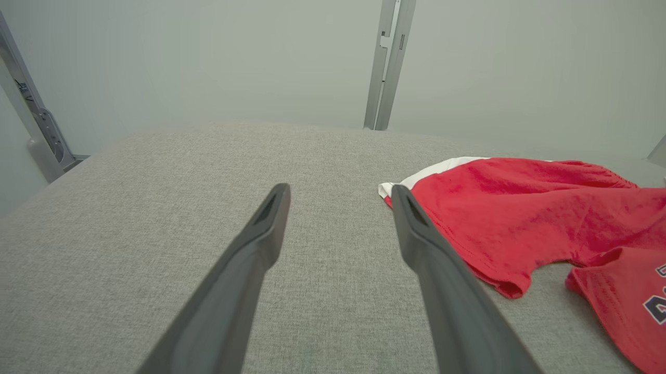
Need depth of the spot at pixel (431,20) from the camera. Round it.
62 centimeters
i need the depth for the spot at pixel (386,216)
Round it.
26 centimeters
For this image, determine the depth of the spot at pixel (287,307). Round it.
18 centimeters
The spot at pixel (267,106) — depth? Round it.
75 centimeters
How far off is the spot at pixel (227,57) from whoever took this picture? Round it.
68 centimeters
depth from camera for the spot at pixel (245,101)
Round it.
74 centimeters
